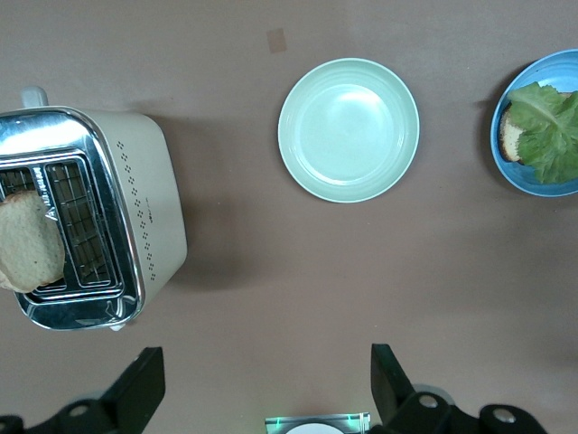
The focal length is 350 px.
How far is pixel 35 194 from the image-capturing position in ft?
1.22

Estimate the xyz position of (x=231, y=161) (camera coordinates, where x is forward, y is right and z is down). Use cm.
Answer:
(53.2, -9.2, -9.0)

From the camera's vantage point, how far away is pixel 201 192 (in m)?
0.55

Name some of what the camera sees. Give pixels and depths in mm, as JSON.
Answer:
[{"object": "toaster", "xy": [86, 217], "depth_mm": 402}]

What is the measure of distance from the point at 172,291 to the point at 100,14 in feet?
1.40

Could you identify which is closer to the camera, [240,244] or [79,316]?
[79,316]

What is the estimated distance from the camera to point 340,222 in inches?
21.69

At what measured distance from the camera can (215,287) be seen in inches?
23.09

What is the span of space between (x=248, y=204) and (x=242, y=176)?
4.5cm

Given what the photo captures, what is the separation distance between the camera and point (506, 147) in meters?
0.50

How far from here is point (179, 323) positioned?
0.61 m

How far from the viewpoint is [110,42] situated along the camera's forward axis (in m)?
0.49

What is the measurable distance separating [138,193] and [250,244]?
0.21 metres

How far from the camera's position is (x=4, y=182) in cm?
37.1

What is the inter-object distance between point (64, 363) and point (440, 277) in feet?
2.24

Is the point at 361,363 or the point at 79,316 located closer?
the point at 79,316

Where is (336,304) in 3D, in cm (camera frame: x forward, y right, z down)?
(58.8, 7.5, 14.0)

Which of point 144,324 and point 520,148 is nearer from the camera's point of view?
point 520,148
